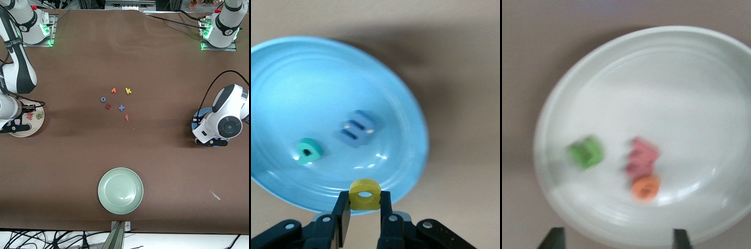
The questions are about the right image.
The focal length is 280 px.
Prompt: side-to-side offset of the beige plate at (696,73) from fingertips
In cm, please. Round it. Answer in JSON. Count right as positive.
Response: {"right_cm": 6}

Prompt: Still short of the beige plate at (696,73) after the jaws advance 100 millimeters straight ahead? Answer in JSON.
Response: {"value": false}

